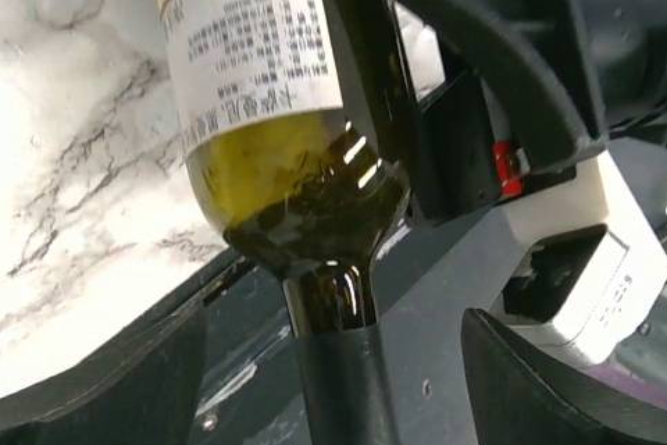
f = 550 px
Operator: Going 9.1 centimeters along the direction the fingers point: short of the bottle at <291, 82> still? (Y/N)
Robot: N
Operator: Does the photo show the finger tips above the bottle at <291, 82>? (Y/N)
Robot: N.
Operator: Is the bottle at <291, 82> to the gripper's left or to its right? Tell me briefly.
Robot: Left.
